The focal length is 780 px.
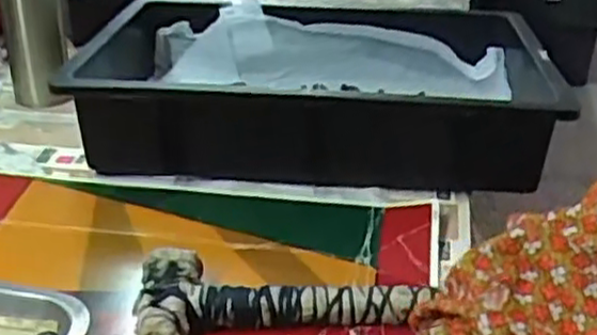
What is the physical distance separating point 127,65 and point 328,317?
44.5 cm

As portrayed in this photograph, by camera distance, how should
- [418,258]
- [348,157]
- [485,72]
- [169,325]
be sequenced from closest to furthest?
[169,325], [418,258], [348,157], [485,72]

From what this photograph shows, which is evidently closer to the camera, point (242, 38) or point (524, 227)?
point (524, 227)

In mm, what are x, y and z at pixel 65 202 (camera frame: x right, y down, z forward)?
(-195, 29, 661)

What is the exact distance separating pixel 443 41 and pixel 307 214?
0.280 m

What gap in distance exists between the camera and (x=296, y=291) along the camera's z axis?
52.6 centimetres

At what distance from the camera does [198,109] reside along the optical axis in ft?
2.141

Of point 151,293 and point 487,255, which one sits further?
point 151,293

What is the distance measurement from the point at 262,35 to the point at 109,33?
15.6cm

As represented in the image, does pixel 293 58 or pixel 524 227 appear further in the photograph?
pixel 293 58

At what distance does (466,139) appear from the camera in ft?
2.104

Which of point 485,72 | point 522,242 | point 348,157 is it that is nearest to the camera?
point 522,242

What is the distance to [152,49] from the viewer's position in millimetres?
852

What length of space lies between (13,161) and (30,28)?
0.200m

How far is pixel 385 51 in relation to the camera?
0.844 m

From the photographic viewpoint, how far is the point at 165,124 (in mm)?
672

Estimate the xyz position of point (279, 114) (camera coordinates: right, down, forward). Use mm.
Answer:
(-15, -43, 644)

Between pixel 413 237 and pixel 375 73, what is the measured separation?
28.4 cm

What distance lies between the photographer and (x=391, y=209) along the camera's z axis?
64.6 cm

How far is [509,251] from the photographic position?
373 millimetres

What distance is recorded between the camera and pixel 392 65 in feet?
2.803

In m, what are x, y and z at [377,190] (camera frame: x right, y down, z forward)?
(0.069, 0.020, 0.679)

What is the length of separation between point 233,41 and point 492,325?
55.5 cm
